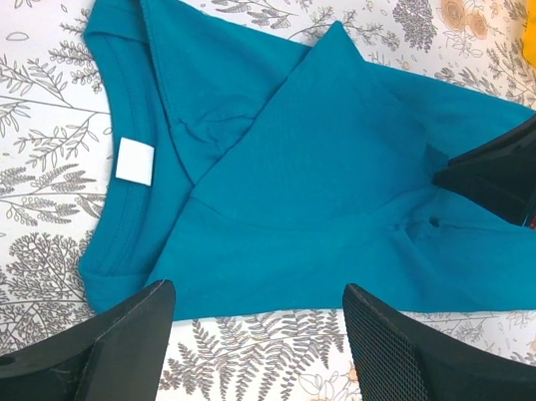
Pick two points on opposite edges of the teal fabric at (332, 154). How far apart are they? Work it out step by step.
Real size ≈ 22.6 cm
Edges: (332, 26), (332, 306)
Apparent size = 306 − 26 = 280 px
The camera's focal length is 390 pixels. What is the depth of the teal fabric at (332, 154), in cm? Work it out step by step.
Distance from the camera = focal length × real size ÷ apparent size = 390 × 22.6 ÷ 280 = 31.5 cm
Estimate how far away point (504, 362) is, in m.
0.076
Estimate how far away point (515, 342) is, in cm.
44.3
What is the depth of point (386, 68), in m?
0.346
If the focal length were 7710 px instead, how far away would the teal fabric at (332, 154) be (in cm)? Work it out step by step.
Distance from the camera = focal length × real size ÷ apparent size = 7710 × 22.6 ÷ 280 = 622.3 cm
